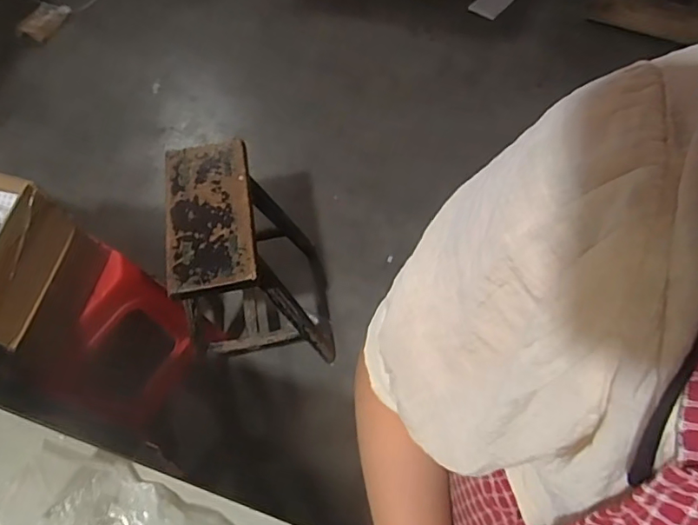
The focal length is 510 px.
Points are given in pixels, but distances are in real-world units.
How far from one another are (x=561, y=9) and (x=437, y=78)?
0.60 m

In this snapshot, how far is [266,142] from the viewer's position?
1730mm

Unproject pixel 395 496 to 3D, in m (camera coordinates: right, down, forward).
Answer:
(0.037, 0.184, 0.400)

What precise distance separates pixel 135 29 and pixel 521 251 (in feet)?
8.39

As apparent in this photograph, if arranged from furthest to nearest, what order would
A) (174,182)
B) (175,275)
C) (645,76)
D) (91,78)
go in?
1. (91,78)
2. (174,182)
3. (175,275)
4. (645,76)

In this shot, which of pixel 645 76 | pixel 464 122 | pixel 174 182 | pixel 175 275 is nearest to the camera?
pixel 645 76

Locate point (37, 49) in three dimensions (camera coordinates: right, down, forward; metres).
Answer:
(-1.335, -0.910, 2.179)

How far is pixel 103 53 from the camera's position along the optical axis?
7.322 feet

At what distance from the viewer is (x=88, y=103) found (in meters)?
2.12

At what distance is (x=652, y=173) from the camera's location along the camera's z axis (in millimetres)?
173

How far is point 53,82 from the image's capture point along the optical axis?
212.2 centimetres

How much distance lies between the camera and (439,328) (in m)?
0.31

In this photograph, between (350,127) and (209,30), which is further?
(209,30)

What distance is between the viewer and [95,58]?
2.21 metres

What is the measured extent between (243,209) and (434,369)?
769mm

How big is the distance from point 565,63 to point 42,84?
209.4cm

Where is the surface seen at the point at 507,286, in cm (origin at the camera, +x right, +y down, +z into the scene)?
(7.5, 1.1, 24.1)

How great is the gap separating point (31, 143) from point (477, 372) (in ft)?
6.73

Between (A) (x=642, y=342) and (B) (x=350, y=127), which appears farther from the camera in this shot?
(B) (x=350, y=127)

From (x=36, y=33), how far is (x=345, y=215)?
167.9 centimetres

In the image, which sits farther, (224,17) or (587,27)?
(224,17)

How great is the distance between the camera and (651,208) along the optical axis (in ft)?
0.57

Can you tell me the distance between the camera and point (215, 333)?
1394 millimetres
